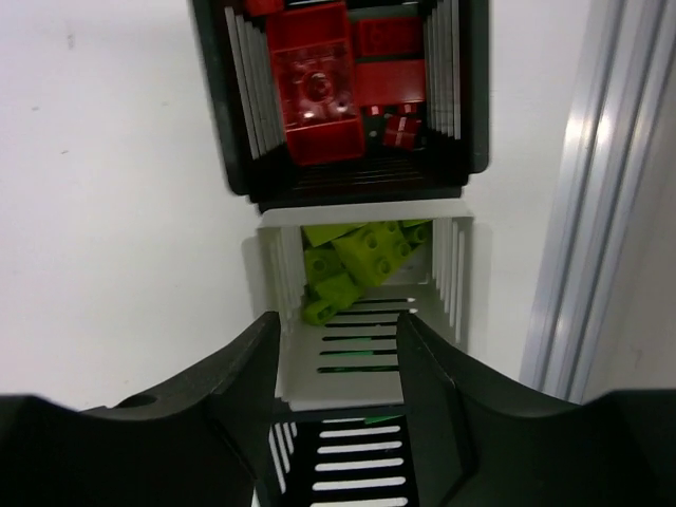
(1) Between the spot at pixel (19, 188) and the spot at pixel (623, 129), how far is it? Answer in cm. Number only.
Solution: 36.0
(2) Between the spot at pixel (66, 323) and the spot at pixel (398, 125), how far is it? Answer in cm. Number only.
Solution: 25.8
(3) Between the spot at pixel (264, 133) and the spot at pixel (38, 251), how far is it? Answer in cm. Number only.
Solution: 20.5
